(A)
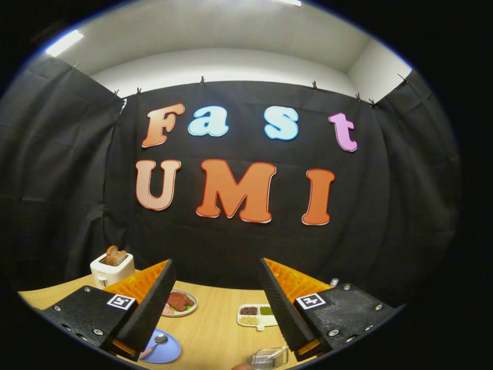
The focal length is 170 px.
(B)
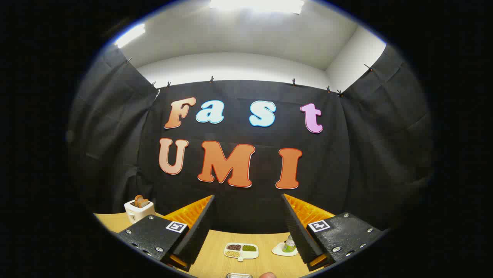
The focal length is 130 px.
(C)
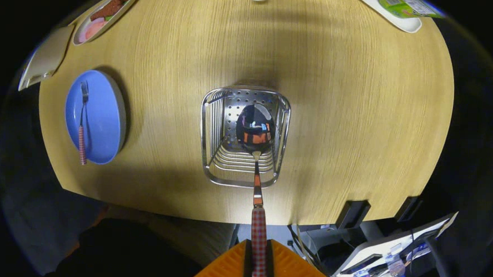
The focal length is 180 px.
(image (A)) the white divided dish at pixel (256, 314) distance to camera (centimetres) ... 41.3
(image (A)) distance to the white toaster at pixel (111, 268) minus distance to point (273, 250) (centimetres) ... -40.3
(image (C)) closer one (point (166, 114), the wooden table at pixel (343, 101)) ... wooden table at pixel (343, 101)
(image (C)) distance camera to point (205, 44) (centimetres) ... 21.6
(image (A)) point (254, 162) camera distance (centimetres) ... 80.1
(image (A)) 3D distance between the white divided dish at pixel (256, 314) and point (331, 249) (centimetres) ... 52.8
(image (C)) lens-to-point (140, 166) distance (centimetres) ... 30.9
